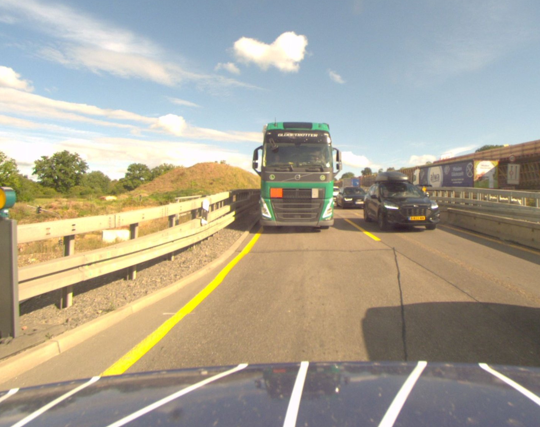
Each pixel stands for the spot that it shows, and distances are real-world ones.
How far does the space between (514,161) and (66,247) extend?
37.4 m

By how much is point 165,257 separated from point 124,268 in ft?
3.18

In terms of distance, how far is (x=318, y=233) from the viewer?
1218cm

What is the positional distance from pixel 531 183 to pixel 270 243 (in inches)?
1451

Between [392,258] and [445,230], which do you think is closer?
[392,258]

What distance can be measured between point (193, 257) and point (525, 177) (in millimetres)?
39999

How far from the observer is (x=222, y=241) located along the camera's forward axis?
1035 centimetres

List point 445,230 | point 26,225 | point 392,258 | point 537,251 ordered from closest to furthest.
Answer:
point 537,251, point 392,258, point 445,230, point 26,225

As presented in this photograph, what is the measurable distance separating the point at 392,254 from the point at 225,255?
3.92m

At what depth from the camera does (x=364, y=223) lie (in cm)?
1428

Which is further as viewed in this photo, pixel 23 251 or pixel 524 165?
pixel 524 165

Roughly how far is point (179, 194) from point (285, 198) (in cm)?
7033

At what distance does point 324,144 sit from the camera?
11.6 metres

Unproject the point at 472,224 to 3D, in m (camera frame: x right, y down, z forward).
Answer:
(6.64, 0.36, 10.72)

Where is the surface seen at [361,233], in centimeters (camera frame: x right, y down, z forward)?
(318, 69, 1168)

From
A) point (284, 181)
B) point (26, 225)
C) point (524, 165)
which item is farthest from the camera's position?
point (26, 225)

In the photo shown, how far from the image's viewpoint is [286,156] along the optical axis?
504 inches

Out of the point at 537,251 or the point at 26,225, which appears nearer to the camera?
the point at 537,251

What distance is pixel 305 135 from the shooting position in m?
11.0

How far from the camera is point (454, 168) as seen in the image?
114 feet

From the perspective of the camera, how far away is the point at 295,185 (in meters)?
10.9

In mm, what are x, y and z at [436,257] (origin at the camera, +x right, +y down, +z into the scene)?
(3856, 1013, 7676)

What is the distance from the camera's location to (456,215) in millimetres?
11992
